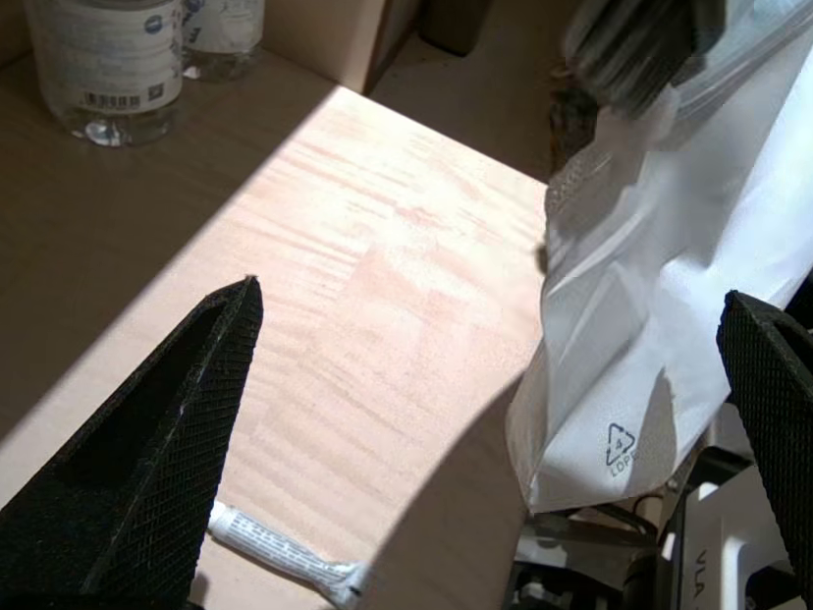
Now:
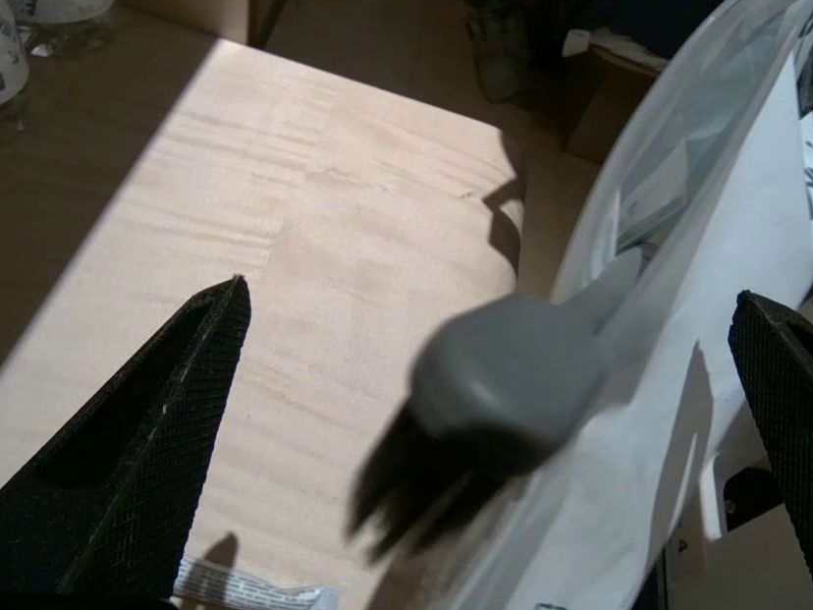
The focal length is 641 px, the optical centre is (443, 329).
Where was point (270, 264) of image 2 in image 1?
[352, 280]
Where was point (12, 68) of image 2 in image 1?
[171, 81]
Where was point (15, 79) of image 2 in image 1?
[171, 90]
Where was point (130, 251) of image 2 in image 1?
[235, 247]
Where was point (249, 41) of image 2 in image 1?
[364, 92]
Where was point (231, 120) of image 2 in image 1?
[338, 153]
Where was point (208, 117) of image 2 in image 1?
[319, 148]
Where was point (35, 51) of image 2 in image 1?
[187, 72]
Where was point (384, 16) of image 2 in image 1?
[473, 97]
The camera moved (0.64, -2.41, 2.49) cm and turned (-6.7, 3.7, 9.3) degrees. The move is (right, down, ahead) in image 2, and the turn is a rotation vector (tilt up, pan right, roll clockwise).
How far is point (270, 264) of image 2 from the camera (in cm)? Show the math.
Match in image 1: (352, 280)
Lens distortion: small
With the camera's turn undone = (352, 280) rotated by (6.7, -3.7, -9.3) degrees = (295, 222)
Shift in y = 222 - 264 = -42 px
Pixels from centre = 222 - 329 = -107 px
Depth = (focal length * move down - pixels from centre * move ahead) / shift = (641 * (-2.41) - (-107) * 2.49) / (-42) = (-1544.81 - (-266.43)) / (-42) = -1278.38 / (-42) = 30.4 cm
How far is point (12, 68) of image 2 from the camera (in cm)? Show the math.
Match in image 1: (171, 81)
Lens distortion: too large to triangulate
Depth ~ 27.7 cm
